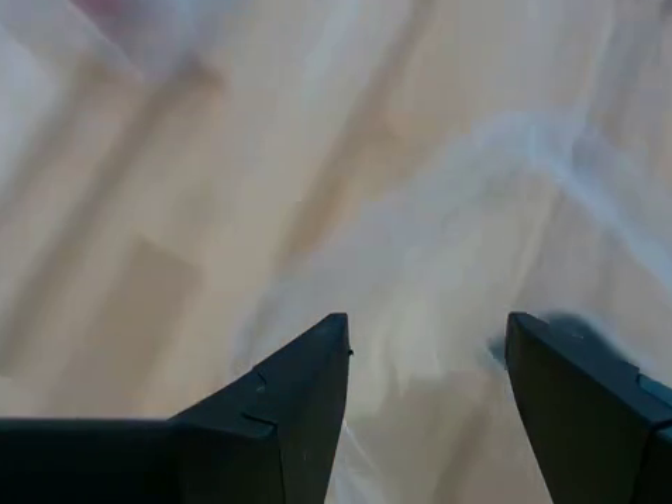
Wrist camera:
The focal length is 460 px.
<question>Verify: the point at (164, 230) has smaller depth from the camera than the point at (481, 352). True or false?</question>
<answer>false</answer>
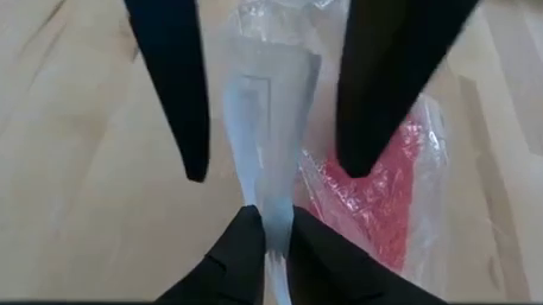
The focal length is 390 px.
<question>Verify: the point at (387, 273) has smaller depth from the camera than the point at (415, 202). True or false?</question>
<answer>true</answer>
